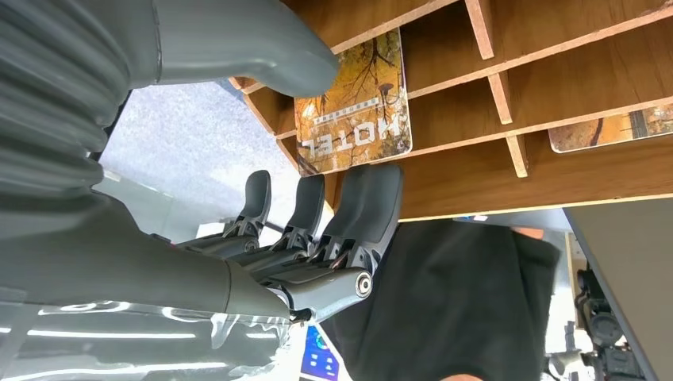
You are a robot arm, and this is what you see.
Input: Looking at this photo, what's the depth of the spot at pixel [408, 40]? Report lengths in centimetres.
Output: about 12.9 cm
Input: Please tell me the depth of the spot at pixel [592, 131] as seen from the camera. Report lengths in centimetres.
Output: about 12.1 cm
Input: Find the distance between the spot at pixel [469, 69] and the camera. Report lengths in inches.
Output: about 4.2 in
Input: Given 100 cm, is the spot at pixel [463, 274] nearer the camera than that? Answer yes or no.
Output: yes
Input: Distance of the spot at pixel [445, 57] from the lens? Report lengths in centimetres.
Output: about 11.5 cm
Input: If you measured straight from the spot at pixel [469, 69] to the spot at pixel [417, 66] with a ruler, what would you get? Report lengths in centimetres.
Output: about 2.0 cm
